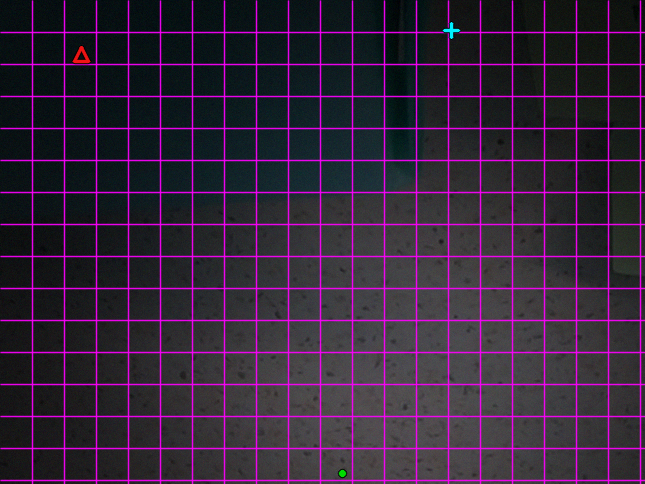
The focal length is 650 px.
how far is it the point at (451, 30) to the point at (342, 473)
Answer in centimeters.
21.2
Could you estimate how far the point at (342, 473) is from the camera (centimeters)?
31.7
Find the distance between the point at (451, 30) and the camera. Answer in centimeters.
20.6
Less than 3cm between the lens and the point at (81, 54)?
no
